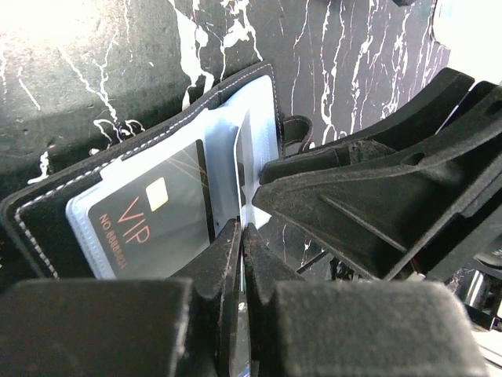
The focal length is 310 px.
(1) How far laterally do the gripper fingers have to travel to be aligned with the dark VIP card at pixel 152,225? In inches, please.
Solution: 1.6 to the left
